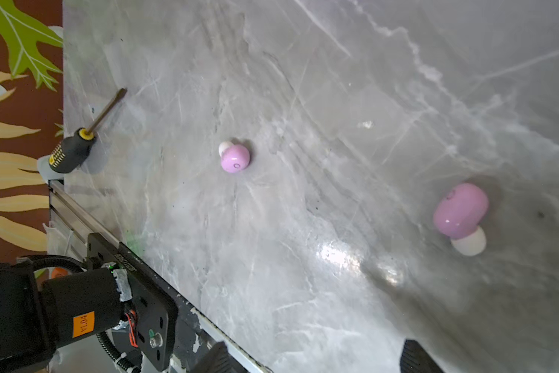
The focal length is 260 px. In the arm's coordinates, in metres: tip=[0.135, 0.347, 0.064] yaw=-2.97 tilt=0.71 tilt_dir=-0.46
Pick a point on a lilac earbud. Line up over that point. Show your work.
Lilac earbud: pixel (461, 210)
Where the gripper would land: (365, 304)
Error right in the picture: about 0.044 m
Error up in the picture: about 0.050 m
Picture right, in the arm's axes = (cos(yaw), sin(yaw)) = (cos(-2.97), sin(-2.97)) = (-0.985, -0.171)
Picture up, in the arm's axes = (-sin(yaw), cos(yaw)) = (0.171, -0.985)
Move = error right * picture right + error up * picture up = 0.044 * (-0.985, -0.171) + 0.050 * (0.171, -0.985) = (-0.035, -0.057) m
New position = tip + move = (0.135, 0.347) + (-0.035, -0.057) = (0.100, 0.290) m
Distance to move = sqrt((-0.035)^2 + (-0.057)^2) = 0.067 m
Already lined up (within 0.02 m)? 0.067 >= 0.02, so no
